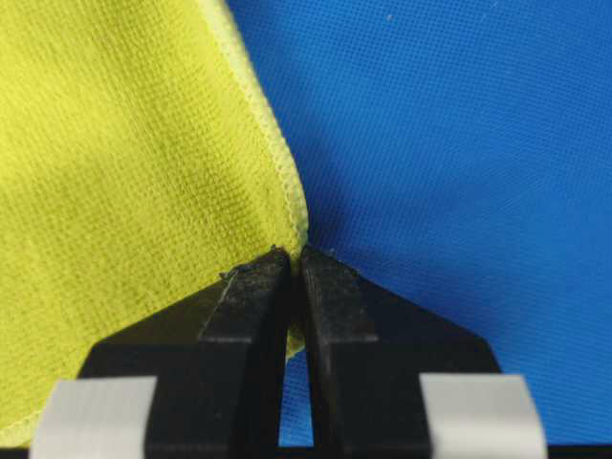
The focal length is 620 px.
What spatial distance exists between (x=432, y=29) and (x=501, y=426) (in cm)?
14.2

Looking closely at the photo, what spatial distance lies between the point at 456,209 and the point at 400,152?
23mm

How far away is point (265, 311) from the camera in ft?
0.333

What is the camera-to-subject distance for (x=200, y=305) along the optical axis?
0.104 m

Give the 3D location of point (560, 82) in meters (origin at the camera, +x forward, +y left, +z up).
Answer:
(0.186, -0.078, 0.047)

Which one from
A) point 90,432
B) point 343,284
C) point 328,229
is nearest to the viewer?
point 90,432

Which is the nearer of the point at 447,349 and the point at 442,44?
the point at 447,349

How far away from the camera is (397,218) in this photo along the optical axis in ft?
0.591

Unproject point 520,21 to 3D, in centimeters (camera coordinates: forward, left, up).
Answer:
(18.7, -6.6, 6.5)

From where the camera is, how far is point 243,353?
0.273 ft

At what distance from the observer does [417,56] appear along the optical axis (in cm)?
18.5

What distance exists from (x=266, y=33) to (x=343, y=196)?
0.174 ft

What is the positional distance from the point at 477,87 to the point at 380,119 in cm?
3.1

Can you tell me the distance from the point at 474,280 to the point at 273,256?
66 millimetres

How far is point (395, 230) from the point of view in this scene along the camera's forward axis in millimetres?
180

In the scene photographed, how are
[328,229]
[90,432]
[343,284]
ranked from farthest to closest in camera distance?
[328,229], [343,284], [90,432]

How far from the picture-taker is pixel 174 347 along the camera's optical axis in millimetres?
84

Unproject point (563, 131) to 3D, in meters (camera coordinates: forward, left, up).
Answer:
(0.185, -0.078, 0.032)

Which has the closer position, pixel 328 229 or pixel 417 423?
pixel 417 423

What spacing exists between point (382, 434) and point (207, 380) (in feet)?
0.075

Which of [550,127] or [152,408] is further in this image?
[550,127]

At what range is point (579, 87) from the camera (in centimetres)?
18.6

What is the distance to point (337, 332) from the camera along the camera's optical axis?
9.3cm
